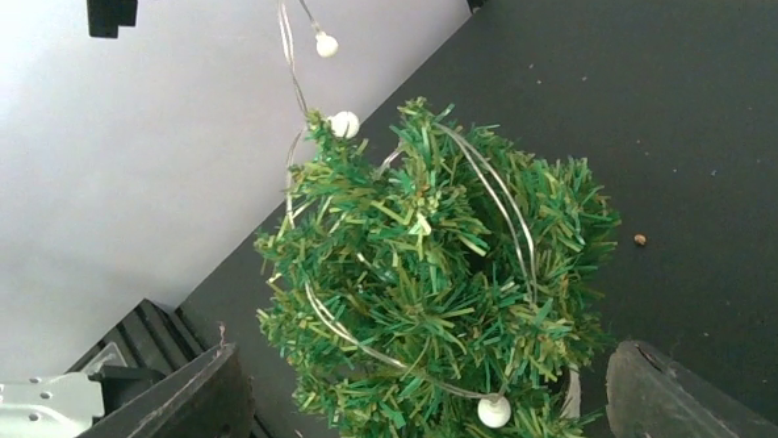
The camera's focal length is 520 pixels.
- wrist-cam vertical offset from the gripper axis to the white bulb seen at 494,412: Down: 12.2 cm.
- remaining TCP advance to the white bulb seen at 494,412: 9.6 cm.
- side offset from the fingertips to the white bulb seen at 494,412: Right: 3.2 cm.
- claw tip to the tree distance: 12.2 cm.
